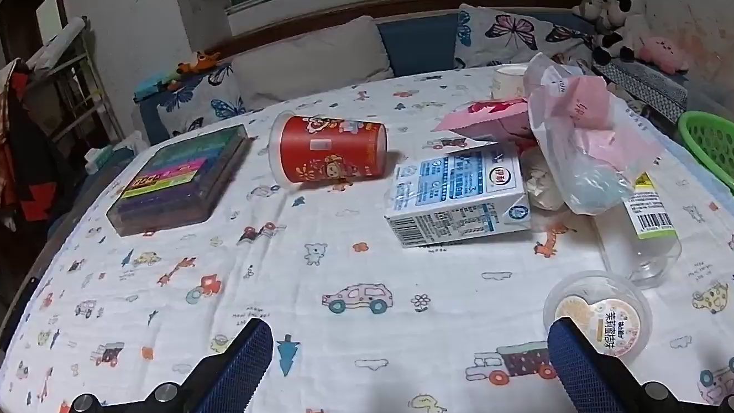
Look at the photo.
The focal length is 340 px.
With y growing downward, would a filter keeping objects whose y is greater than the y of the paper cup at (510, 74) keep the red cup at (308, 147)?
[1] yes
[2] no

[1] yes

If the red cup at (308, 147) drifted to the left in the image, would it gain clearance from the paper cup at (510, 74)?
[1] yes
[2] no

[1] yes

Assuming the lens faces south, is the red cup at (308, 147) east or west of the paper cup at (510, 74)?
[1] west
[2] east

[2] east

